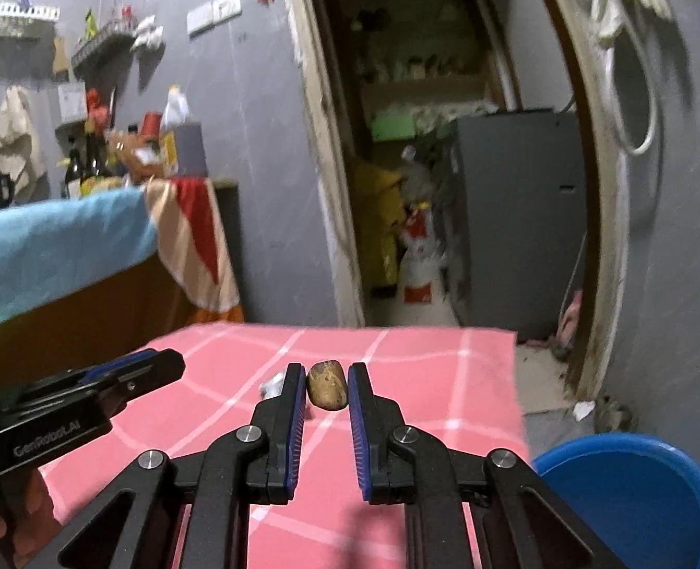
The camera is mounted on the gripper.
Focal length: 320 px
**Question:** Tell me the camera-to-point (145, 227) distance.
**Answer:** about 441 mm

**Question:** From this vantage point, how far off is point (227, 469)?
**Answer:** about 58 mm

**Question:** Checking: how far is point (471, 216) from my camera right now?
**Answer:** about 992 mm

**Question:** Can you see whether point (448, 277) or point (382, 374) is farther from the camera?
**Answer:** point (448, 277)

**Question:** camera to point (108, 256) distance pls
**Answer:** about 365 mm

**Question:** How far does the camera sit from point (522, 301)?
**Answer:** about 1056 mm

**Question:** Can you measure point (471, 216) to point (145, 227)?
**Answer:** about 926 mm

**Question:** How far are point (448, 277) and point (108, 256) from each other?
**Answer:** about 1478 mm

